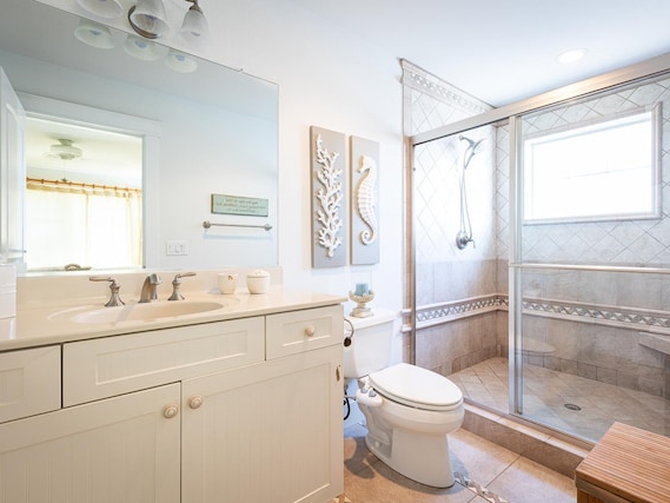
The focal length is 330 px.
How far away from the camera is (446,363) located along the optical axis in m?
2.47

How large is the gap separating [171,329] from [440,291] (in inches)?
78.9

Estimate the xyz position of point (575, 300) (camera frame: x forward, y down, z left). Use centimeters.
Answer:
(202, 31, -153)

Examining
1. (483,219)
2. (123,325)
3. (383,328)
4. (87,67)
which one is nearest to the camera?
(123,325)

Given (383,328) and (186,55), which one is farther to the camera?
(383,328)

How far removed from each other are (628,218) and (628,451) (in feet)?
5.69

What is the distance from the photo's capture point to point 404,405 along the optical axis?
4.59 feet

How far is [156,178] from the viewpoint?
4.56 ft

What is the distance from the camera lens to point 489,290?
112 inches

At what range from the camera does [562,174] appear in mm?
2171

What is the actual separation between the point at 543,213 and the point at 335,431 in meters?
1.87

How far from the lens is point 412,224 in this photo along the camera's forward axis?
7.47ft

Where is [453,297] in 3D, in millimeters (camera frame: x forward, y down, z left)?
(2556, 362, -945)

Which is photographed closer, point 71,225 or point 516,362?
point 71,225

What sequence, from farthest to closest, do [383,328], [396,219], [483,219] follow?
[483,219], [396,219], [383,328]

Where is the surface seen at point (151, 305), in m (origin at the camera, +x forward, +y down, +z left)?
(1.19, 0.19, 0.64)

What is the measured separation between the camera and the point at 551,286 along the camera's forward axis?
200cm

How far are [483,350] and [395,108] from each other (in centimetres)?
207

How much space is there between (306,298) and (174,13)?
1316 mm

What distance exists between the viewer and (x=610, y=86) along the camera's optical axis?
4.80 ft

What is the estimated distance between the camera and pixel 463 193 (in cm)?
267

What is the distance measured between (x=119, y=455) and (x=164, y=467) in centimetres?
12

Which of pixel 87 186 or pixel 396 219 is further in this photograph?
pixel 396 219
